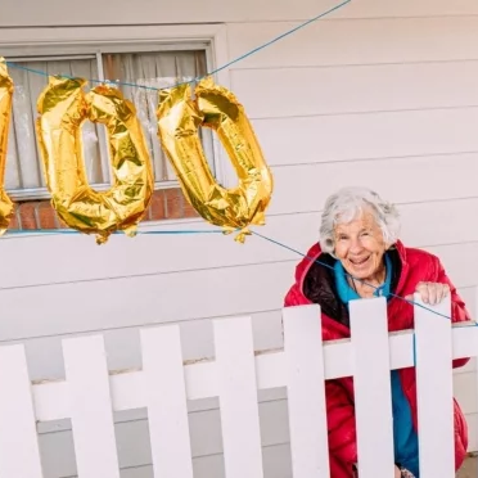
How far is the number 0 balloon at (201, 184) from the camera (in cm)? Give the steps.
Endpoints: (172, 87), (242, 242)
Actual size ≈ 32.7 cm
Size in the image = √((242 - 172)² + (242 - 87)²) = 170 px
Focal length ≈ 550 px
Depth = focal length × actual size / size in the image = 550 × 32.7 / 170 = 105.8 cm
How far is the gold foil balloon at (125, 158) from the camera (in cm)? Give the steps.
Endpoints: (70, 77), (104, 242)
Actual size ≈ 31.2 cm
Size in the image = √((104 - 70)² + (242 - 77)²) = 168 px
Depth = focal length × actual size / size in the image = 550 × 31.2 / 168 = 102.1 cm
